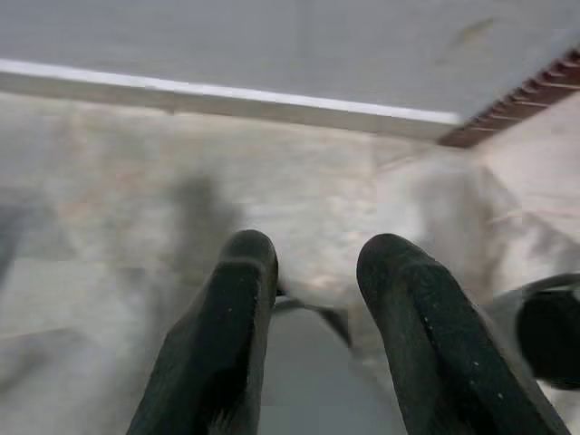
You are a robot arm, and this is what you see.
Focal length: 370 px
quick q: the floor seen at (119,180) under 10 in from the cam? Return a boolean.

False

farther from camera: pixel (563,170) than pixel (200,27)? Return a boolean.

True

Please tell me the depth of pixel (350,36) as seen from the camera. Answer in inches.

~16.6 in

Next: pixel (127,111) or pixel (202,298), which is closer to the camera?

Pixel (202,298)

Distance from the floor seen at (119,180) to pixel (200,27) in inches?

~12.9 in

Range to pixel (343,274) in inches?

~25.9 in

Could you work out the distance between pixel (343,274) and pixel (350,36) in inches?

~15.4 in

